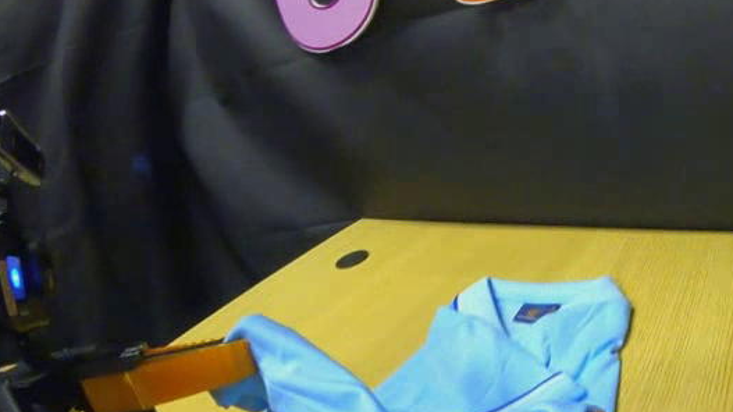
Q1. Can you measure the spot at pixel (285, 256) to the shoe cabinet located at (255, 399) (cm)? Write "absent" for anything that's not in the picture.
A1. absent

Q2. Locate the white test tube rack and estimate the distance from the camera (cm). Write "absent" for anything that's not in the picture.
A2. absent

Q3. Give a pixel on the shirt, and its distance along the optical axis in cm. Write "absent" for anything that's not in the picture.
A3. (437, 397), 32.9 cm

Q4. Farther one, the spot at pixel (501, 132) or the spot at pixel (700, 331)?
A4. The spot at pixel (501, 132) lies farther out.

